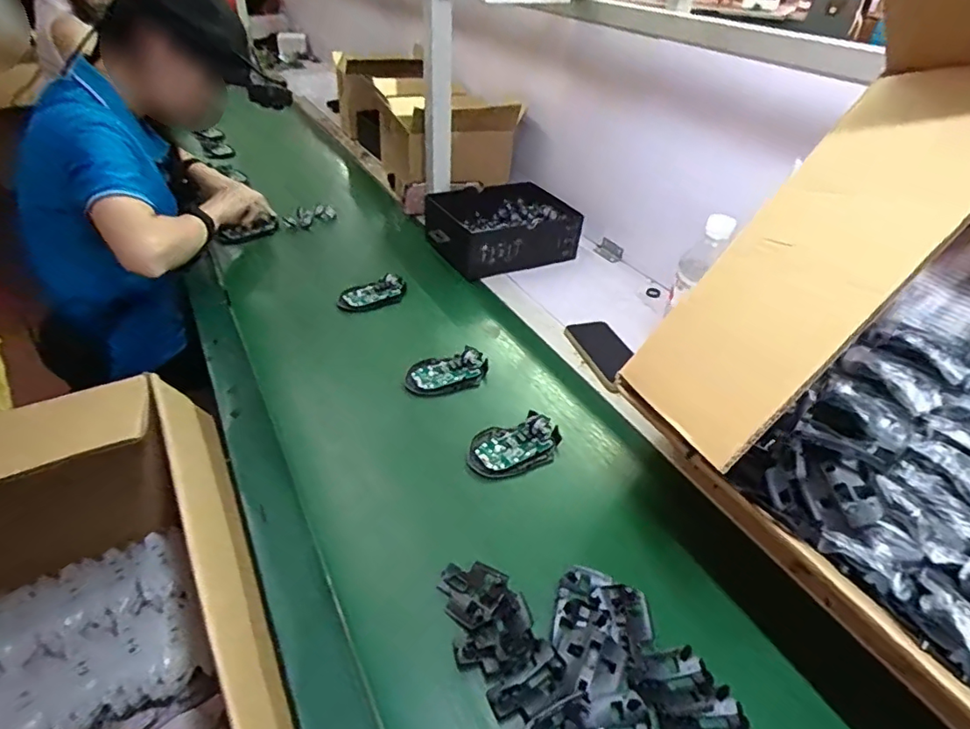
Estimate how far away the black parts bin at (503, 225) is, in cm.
103.3
